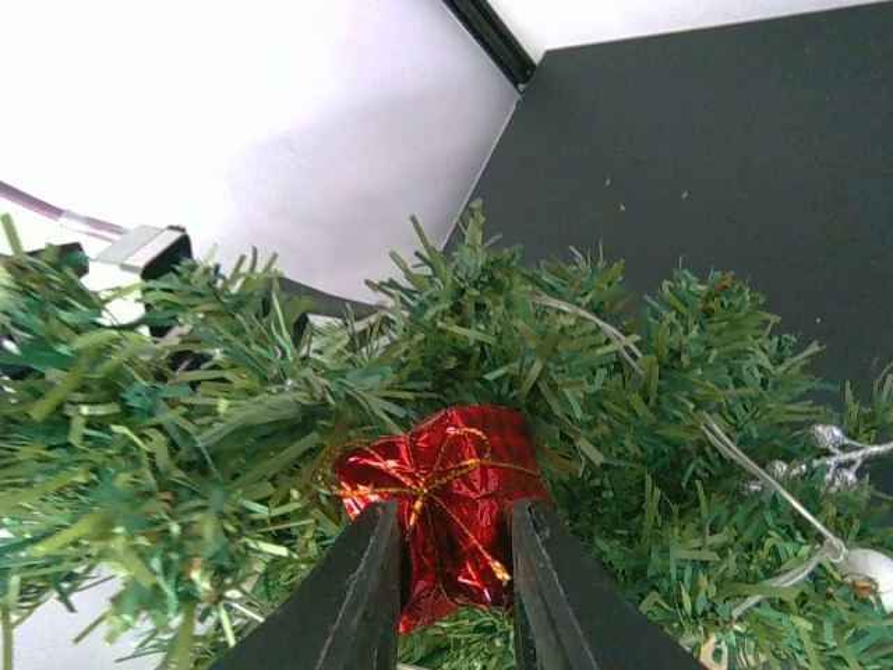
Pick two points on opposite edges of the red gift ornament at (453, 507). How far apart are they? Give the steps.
Real span ≈ 3.4 cm
Edges: (416, 424), (497, 605)
Span in pixels = √((497 − 416)² + (605 − 424)²) = 198 px
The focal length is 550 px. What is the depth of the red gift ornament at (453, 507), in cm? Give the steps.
Depth = focal length × real span ÷ span in pixels = 550 × 3.4 ÷ 198 = 9.4 cm
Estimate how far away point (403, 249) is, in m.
0.721
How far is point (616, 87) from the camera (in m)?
0.590
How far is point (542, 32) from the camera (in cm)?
67.5
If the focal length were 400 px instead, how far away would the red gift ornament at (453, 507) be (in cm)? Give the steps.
Depth = focal length × real span ÷ span in pixels = 400 × 3.4 ÷ 198 = 6.9 cm
